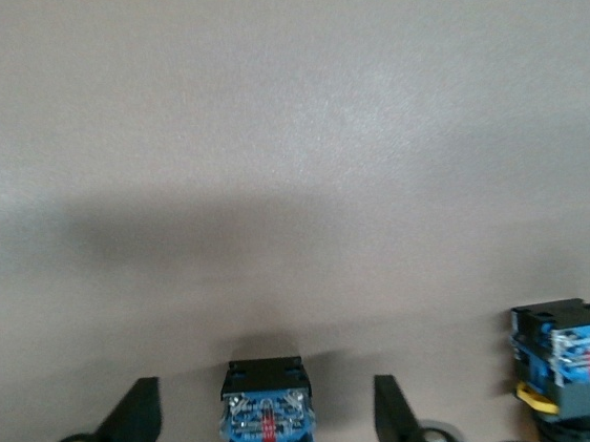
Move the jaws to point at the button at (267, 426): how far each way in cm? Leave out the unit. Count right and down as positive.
0.1, 0.8
